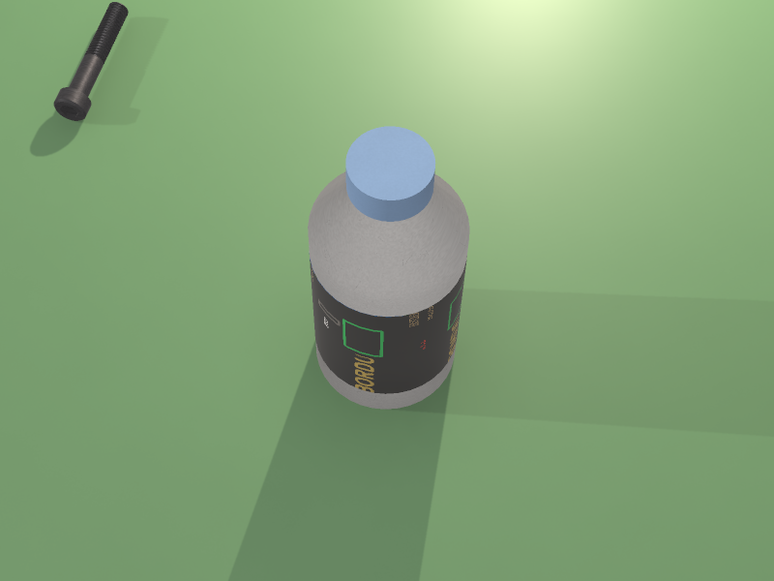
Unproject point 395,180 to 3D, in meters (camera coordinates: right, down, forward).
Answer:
(0.003, -0.036, 0.447)

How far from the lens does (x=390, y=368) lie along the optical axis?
1.705 feet

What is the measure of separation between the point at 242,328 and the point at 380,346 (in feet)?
0.291

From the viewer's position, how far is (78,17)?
0.652 m

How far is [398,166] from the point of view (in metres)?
0.450

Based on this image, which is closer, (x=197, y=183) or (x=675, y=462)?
(x=675, y=462)

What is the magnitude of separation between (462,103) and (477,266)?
88 millimetres

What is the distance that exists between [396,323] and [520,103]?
0.601ft

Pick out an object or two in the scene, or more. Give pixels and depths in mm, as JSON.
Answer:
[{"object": "bottle", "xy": [387, 271], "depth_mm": 466}]

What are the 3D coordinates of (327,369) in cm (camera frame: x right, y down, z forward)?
(-2.4, 3.2, 54.8)

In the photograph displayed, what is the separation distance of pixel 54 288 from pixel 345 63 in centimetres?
17.4

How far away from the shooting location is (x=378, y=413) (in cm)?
55.1

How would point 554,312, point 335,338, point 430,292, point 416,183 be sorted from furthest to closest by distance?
point 554,312 > point 335,338 > point 430,292 > point 416,183

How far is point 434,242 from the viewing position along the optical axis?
468 millimetres

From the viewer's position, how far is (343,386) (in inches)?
21.53

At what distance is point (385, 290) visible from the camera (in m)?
0.470

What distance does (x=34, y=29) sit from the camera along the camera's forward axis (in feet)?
2.125

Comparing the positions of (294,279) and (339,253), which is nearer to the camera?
(339,253)
